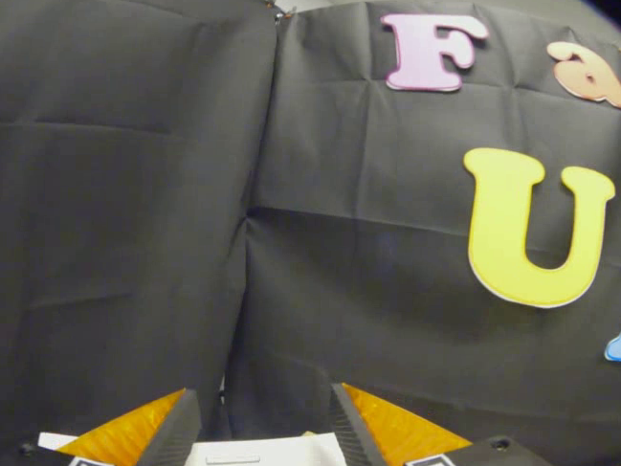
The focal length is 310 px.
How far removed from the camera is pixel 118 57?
0.474 m

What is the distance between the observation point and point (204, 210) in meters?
0.703

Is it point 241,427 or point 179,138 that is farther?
point 241,427

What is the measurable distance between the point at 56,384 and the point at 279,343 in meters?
0.603

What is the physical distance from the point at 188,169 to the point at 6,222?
432 mm

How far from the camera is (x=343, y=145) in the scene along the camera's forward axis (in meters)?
0.766

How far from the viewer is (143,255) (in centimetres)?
58.5

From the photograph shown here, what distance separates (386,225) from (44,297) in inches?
30.08

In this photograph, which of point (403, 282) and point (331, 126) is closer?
point (403, 282)

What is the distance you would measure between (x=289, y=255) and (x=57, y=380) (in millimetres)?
680

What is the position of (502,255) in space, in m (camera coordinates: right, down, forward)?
(0.432, 0.045, 0.581)

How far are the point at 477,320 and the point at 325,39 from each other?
0.993 m

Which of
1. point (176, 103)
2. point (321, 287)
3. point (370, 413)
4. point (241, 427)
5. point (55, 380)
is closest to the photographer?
point (370, 413)

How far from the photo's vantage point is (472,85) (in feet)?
2.056

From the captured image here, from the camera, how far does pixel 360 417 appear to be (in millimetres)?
105

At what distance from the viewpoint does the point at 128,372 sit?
54.6cm

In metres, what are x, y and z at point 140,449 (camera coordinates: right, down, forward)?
(-0.056, 0.086, 0.068)

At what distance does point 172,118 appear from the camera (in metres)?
0.614

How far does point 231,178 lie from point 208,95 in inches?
10.37

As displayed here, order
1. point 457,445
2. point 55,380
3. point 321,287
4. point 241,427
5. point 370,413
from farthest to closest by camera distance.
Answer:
point 241,427
point 321,287
point 55,380
point 370,413
point 457,445

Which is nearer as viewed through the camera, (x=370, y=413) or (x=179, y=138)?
(x=370, y=413)

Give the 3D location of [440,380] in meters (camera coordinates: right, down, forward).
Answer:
(0.331, 0.385, 0.608)

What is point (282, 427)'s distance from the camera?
2.591ft
